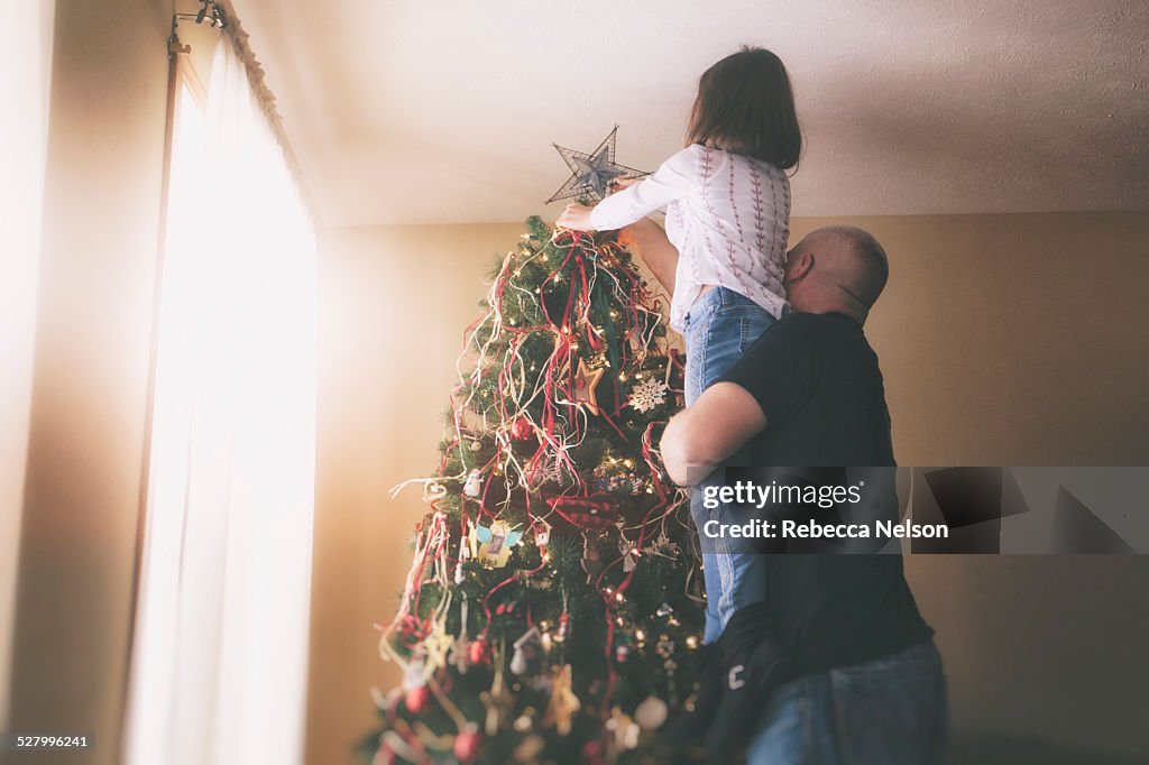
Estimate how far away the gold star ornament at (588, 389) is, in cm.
159.3
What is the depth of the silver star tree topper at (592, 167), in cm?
187.3
